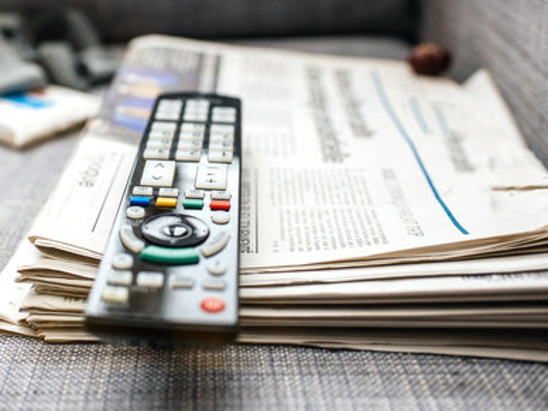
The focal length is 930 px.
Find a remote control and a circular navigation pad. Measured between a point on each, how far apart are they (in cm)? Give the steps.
Remote control: pixel (175, 232), depth: about 35.8 cm
Circular navigation pad: pixel (175, 230), depth: about 35.9 cm
Gap across the image: about 0.0 cm
Depth gap = 35.9 - 35.8 = 0.1 cm
Total distance = sqrt(gap across the image^2 + depth gap^2) = sqrt(0.0^2 + 0.1^2) = 0.1 cm
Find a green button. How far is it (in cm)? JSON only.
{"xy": [170, 254], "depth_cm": 34.3}
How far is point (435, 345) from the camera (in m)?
0.352
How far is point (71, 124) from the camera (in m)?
0.531
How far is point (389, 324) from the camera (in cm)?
34.8
